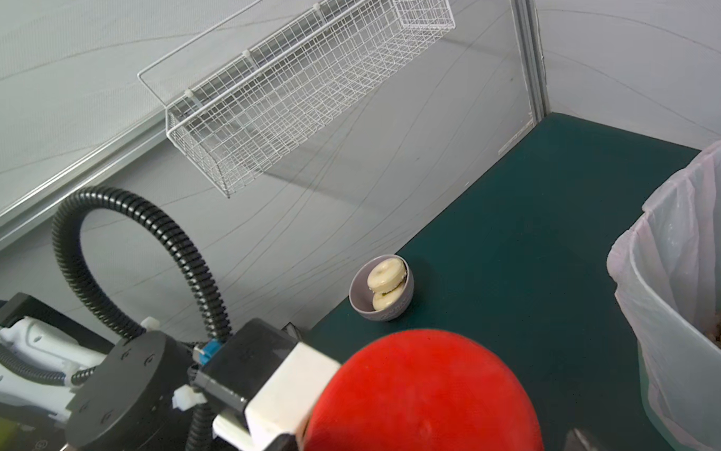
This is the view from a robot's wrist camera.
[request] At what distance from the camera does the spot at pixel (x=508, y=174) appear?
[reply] about 73.4 cm
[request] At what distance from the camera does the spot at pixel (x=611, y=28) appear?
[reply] about 56.6 cm
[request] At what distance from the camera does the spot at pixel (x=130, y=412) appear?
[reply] about 19.8 cm
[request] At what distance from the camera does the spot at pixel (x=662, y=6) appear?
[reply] about 47.7 cm
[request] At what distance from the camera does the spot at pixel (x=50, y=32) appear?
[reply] about 49.7 cm
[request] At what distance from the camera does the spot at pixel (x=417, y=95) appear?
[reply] about 70.4 cm
